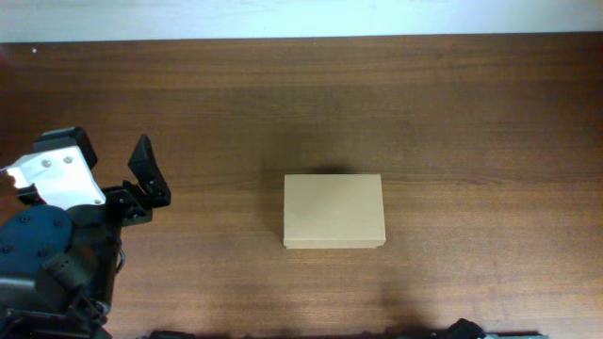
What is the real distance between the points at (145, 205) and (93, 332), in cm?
14.6
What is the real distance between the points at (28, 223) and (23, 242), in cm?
1.7
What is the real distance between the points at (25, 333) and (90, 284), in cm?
6.0
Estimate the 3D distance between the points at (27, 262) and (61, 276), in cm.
3.4
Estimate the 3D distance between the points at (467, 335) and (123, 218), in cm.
55.1
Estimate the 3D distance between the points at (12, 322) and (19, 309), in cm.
2.6
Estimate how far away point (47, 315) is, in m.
0.36
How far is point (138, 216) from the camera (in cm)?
47.6
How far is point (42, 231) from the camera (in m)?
0.34
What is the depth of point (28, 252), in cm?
32.3
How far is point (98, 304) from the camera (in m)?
0.40
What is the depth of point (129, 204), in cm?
45.8
